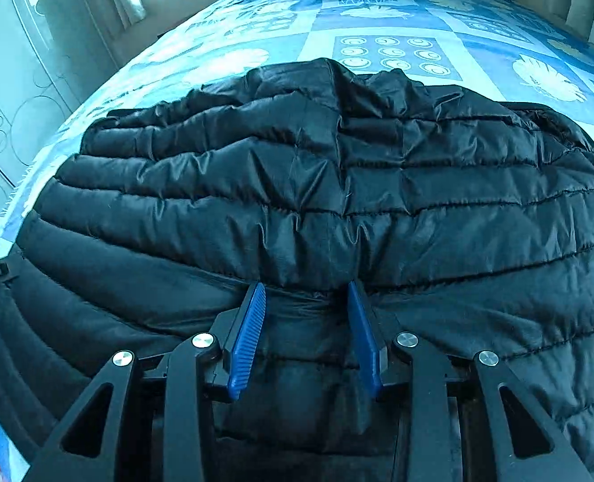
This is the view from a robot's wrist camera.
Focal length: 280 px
Prompt: What is the depth value of pixel x=332, y=189?
Response: 14 centimeters.

Prompt: How far from the camera would you say pixel x=99, y=115 is?
Response: 36 centimeters.

Prompt: Distance of pixel x=204, y=263 from the lens?
Response: 13 centimeters.

Prompt: depth of pixel x=402, y=204
Response: 13 centimeters.

Prompt: What depth would a depth sensor at the camera report for pixel x=360, y=153?
Response: 15 centimeters.

